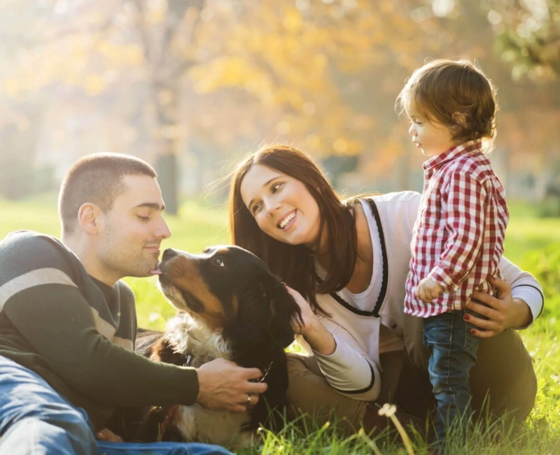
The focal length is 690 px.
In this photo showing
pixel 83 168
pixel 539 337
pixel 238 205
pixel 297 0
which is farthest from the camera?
pixel 297 0

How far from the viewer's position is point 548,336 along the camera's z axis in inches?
187

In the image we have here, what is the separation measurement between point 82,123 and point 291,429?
30.4 metres

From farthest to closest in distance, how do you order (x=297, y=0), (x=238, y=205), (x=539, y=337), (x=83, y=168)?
1. (x=297, y=0)
2. (x=539, y=337)
3. (x=238, y=205)
4. (x=83, y=168)

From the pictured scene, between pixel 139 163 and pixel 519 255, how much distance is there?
30.4ft

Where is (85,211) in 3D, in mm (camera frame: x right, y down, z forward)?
(-872, -73, 3107)

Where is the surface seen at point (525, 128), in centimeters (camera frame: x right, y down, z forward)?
(855, -343, 2414)

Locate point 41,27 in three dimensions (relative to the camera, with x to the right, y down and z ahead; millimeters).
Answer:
(-6178, -5170, 18000)

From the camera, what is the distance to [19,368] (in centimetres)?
257

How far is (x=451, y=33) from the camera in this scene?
19422 millimetres

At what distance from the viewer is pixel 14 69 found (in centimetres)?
1739

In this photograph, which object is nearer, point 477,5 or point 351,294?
point 351,294

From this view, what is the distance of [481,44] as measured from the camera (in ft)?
64.0

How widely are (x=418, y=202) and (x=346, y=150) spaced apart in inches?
733

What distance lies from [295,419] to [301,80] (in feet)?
52.2

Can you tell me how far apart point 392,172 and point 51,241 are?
35.6 meters

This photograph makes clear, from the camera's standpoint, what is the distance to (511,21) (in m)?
14.8

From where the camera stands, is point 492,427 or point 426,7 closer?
point 492,427

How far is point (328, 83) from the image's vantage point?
772 inches

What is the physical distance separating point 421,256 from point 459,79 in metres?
0.82

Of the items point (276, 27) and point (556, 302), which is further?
point (276, 27)

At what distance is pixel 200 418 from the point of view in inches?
125

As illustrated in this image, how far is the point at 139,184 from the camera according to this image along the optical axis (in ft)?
10.5
